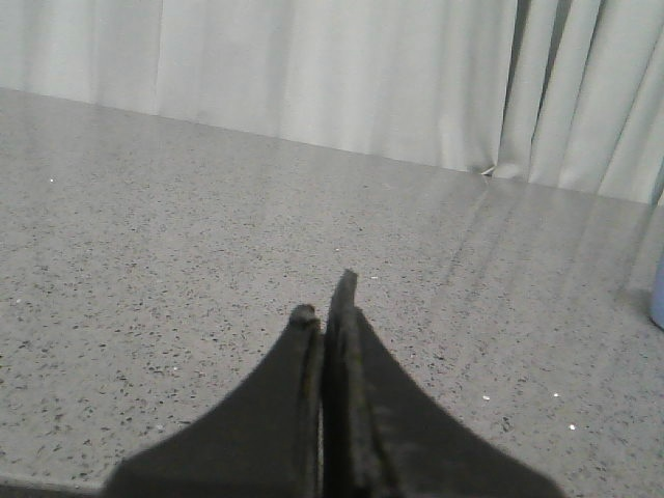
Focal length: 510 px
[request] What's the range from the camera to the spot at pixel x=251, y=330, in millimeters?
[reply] About 290 millimeters
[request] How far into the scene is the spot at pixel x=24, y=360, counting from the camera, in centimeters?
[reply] About 23.5 centimeters
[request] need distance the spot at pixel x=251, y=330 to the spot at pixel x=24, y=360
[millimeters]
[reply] About 110 millimeters
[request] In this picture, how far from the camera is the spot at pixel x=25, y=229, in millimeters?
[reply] About 354 millimeters
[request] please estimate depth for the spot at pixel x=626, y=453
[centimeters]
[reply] About 25.1 centimeters
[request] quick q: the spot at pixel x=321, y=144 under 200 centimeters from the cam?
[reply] Yep
